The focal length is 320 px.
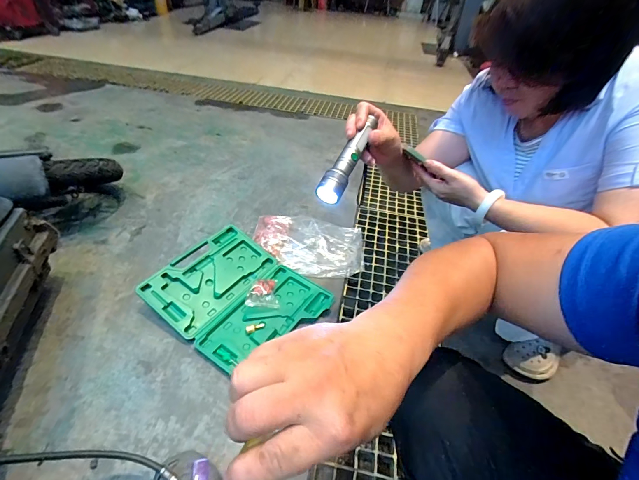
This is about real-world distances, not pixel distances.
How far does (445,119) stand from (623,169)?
35.7 centimetres

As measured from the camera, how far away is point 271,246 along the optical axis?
1.005 metres

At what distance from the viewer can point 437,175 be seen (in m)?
0.611

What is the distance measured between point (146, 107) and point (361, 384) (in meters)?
2.058

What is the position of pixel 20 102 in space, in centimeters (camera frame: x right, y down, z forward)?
(-165.6, -75.9, 177.0)

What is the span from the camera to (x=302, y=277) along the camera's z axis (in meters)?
0.961

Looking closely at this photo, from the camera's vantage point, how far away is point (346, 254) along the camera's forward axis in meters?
1.064

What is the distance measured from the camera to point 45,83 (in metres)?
1.962

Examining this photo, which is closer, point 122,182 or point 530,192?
point 530,192

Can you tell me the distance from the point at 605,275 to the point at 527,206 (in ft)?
1.118

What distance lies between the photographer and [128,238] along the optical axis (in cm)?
102.6

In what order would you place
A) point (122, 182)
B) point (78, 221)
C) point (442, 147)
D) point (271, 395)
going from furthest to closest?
1. point (122, 182)
2. point (78, 221)
3. point (442, 147)
4. point (271, 395)

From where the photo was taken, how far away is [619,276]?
24.6 cm

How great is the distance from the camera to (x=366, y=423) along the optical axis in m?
0.182

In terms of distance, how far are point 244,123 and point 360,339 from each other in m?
1.735

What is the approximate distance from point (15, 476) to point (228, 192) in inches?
37.41

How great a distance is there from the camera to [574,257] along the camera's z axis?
0.276 metres

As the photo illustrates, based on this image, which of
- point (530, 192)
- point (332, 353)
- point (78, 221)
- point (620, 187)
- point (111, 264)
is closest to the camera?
point (332, 353)

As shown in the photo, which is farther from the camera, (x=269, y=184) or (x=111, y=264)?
(x=269, y=184)

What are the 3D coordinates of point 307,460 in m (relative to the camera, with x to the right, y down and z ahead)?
(-0.007, 0.122, 0.177)

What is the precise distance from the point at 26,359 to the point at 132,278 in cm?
28.1

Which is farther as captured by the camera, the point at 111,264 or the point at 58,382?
the point at 111,264

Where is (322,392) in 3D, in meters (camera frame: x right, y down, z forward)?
(0.002, 0.087, 0.183)
